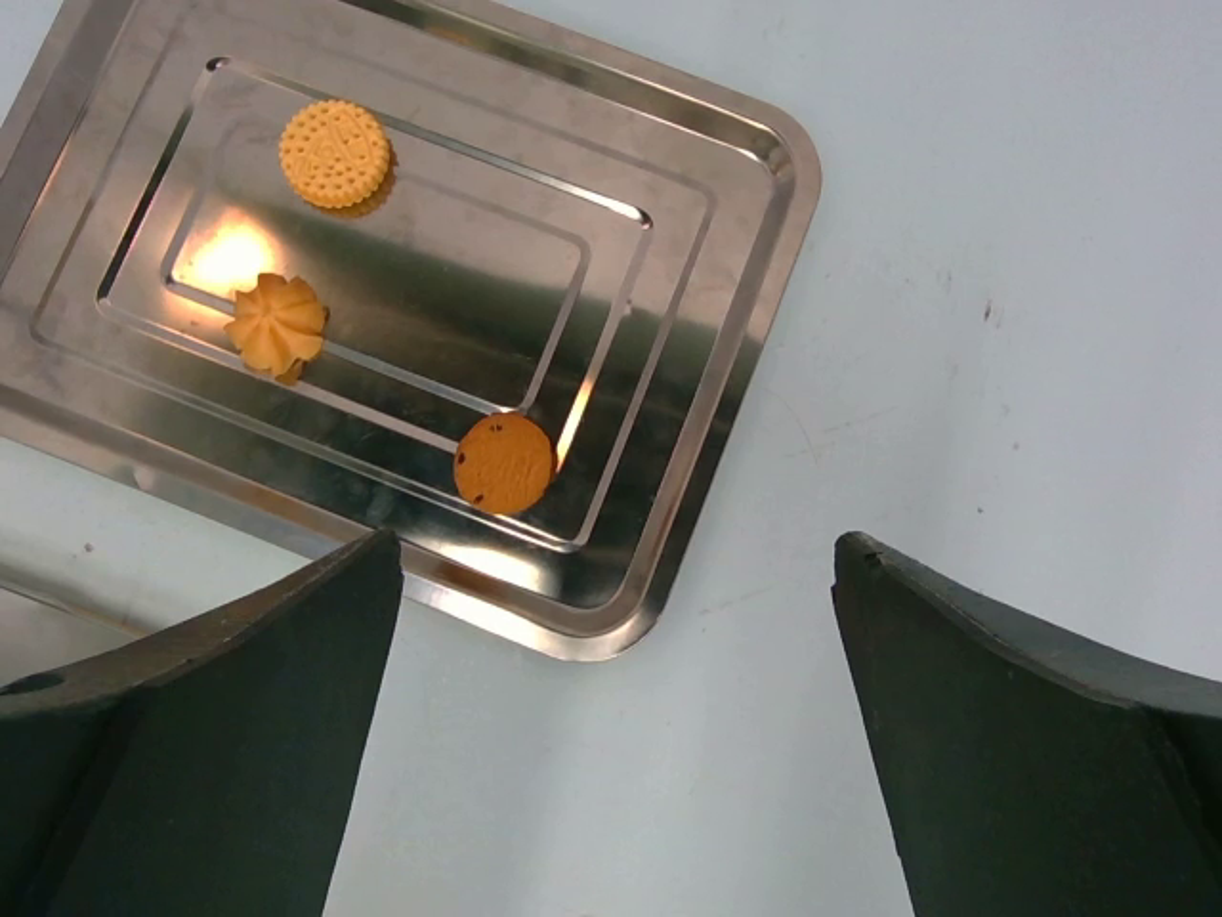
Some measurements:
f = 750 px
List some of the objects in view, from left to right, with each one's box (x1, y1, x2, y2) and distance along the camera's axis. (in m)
1. silver metal tray: [0, 0, 821, 659]; 0.334 m
2. flower-shaped cookie: [225, 273, 327, 382]; 0.318 m
3. round yellow cracker: [279, 99, 391, 208]; 0.324 m
4. round brown cookie: [454, 413, 556, 514]; 0.316 m

